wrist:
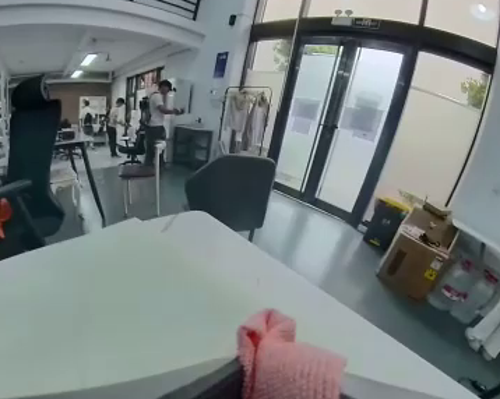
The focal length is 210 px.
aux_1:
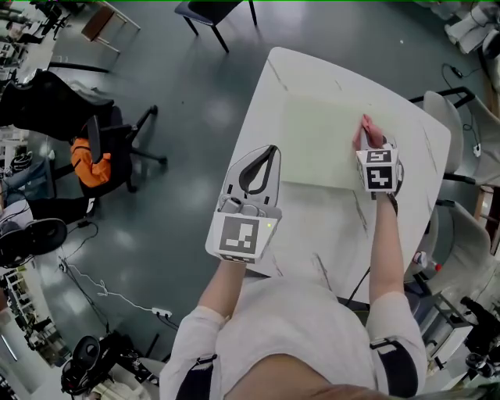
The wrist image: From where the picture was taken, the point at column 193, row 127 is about 4.06 m away.
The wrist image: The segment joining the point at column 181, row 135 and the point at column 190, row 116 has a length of 0.50 m.
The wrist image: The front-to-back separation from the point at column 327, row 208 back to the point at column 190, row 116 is 1.34 m.
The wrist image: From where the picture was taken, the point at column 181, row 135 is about 4.22 m away.
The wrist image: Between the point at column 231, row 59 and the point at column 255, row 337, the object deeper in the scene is the point at column 231, row 59.
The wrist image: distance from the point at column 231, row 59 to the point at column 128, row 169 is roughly 2.74 m
